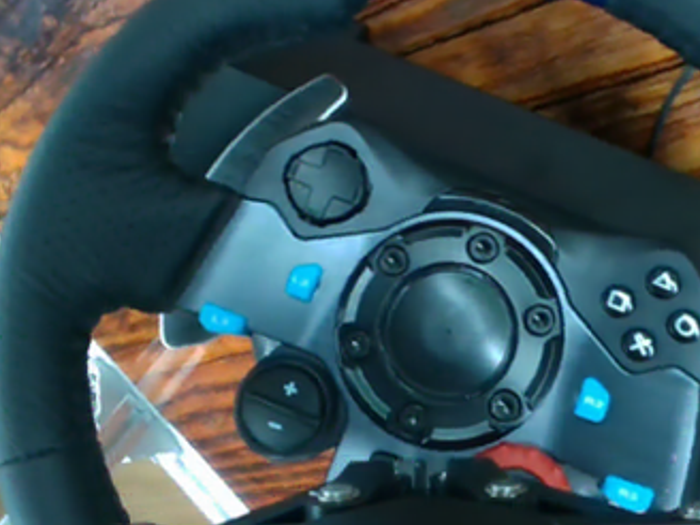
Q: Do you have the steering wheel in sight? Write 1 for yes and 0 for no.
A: 1
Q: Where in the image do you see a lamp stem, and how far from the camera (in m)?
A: I can't answer that: there isn't a lamp stem in the photo.
